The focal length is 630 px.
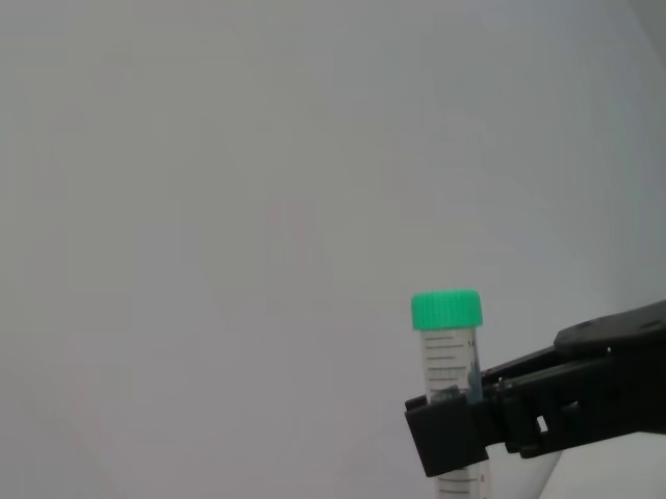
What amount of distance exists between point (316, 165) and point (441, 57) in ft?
0.62

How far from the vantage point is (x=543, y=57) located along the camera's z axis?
0.67m

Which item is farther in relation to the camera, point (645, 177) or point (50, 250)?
point (645, 177)

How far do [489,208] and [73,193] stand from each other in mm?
361

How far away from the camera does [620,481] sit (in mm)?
481

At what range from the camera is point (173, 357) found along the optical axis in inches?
14.81

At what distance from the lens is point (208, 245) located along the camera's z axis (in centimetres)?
40.5

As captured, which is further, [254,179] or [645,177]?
[645,177]

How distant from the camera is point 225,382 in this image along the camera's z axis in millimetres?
391

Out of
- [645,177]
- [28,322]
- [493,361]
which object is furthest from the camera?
[645,177]

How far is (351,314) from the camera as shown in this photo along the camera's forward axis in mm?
458

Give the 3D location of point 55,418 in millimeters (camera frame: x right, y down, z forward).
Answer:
(-141, 87, 334)

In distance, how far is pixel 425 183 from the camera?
535 millimetres

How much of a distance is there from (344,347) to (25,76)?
0.26 metres

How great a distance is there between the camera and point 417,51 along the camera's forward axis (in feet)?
1.83

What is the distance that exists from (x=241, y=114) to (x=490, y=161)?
0.851 ft

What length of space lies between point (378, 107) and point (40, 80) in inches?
10.13

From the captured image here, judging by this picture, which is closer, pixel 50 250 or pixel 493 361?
pixel 50 250

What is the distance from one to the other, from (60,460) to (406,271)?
0.28 meters

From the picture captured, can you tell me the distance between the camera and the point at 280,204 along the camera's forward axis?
17.44 inches

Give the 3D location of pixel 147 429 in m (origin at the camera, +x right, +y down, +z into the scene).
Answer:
(-0.100, 0.100, 0.358)

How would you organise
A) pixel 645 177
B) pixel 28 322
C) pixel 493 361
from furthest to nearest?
pixel 645 177, pixel 493 361, pixel 28 322

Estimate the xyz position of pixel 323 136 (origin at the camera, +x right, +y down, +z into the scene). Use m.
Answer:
(-0.002, -0.088, 0.479)
